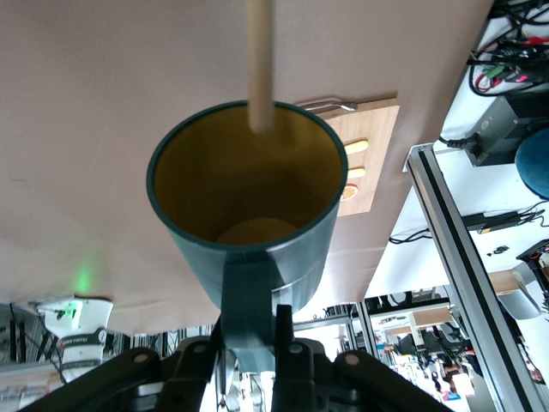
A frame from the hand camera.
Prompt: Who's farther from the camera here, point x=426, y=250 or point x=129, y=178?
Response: point x=426, y=250

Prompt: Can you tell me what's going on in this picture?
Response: A robot gripper holds a dark teal mug with a yellowish-brown inside near a wooden stick, with a cluttered robotics workspace full of cables and equipment around it.

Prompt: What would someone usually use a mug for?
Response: A mug is normally used for drinking beverages such as coffee or tea.

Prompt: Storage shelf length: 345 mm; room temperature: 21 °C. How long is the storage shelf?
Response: 345 mm

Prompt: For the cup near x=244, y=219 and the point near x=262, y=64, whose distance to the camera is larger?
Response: the point near x=262, y=64

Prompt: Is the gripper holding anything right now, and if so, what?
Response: A mug, by its handle

